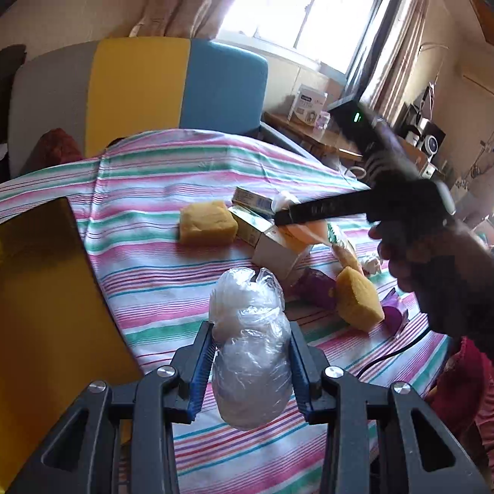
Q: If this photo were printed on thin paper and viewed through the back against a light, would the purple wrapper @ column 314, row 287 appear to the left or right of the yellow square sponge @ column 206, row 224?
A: left
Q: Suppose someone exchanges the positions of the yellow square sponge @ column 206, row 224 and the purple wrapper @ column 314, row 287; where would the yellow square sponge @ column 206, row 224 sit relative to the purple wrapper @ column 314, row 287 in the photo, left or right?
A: right
